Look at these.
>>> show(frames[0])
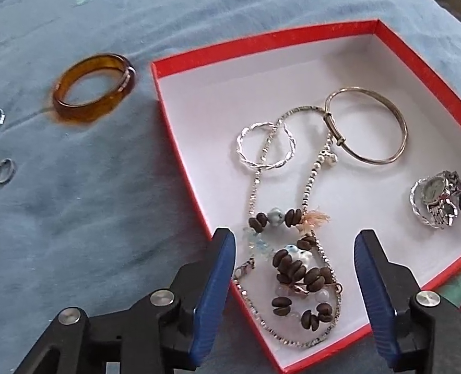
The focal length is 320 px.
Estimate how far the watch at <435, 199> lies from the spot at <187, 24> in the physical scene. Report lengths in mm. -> 277
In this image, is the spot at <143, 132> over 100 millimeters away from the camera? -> Yep.
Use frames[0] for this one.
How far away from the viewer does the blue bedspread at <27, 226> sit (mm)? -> 186
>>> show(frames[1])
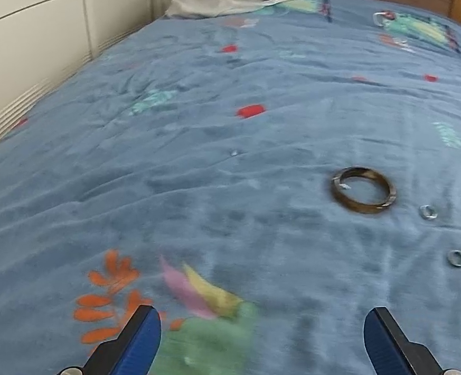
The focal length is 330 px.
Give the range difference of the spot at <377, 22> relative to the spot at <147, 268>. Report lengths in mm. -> 816
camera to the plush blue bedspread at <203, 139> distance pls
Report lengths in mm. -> 450
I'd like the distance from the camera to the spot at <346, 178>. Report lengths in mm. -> 379
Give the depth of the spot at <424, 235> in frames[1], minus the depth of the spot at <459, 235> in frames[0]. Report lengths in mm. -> 129
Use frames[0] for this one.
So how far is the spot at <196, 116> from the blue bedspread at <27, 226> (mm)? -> 147
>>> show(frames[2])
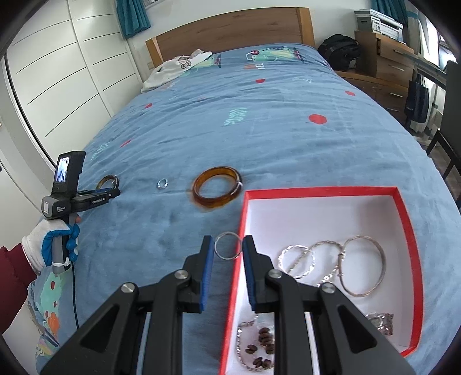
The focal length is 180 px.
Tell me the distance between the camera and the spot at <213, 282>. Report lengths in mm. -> 173
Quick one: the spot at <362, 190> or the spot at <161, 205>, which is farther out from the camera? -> spot at <161, 205>
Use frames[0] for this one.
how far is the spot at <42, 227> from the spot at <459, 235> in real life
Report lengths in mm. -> 278
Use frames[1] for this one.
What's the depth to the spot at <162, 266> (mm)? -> 295
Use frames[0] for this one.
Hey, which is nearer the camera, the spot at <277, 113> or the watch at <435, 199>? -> watch at <435, 199>
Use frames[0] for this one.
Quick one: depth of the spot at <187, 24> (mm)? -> 294
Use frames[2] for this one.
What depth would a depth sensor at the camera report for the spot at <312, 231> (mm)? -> 187
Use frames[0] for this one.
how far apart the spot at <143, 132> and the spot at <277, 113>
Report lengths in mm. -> 99
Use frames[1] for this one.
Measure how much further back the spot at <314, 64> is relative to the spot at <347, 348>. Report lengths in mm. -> 480
